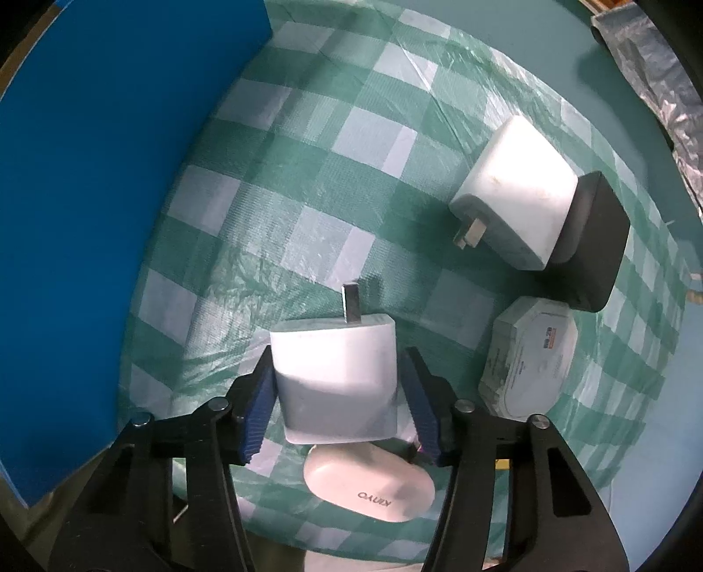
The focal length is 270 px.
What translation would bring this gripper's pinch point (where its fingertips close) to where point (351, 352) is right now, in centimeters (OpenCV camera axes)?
(0.3, -1.2, -3.1)

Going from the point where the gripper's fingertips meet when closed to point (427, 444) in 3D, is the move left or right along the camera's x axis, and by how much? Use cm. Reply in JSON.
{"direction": "right", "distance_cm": 2.6}

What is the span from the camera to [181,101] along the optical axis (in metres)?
0.088

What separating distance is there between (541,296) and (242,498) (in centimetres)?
22.2

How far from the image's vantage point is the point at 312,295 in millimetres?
122

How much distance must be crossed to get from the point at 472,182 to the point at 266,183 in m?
0.092

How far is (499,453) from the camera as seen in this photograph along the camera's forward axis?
0.198 ft

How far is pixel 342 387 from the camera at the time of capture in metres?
0.099

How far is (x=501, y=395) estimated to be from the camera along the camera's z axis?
0.104 metres

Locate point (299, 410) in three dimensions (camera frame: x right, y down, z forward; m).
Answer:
(-0.017, 0.050, 0.100)

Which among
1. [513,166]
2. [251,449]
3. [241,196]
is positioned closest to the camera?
[251,449]

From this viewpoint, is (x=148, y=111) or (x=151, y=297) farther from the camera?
(x=151, y=297)

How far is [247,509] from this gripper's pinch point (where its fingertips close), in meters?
0.133

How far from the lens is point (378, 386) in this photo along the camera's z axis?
0.325ft

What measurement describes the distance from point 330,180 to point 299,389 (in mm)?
92

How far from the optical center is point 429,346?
0.123m

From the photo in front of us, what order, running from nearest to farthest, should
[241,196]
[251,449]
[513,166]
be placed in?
[251,449] → [513,166] → [241,196]

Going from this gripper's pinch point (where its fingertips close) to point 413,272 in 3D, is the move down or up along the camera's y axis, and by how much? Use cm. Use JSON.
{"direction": "up", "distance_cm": 4.2}

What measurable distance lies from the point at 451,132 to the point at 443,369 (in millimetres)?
123

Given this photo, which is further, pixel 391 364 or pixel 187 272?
pixel 187 272

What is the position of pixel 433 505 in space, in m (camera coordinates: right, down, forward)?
(0.062, 0.148, 0.129)

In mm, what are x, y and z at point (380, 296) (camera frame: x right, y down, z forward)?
(18, 5, 122)

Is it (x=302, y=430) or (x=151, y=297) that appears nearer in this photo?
(x=302, y=430)

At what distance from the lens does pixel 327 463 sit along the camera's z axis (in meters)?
0.102

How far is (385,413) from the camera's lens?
10.0 centimetres

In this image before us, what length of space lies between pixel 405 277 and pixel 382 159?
5.8cm

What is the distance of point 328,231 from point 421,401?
8.1 cm
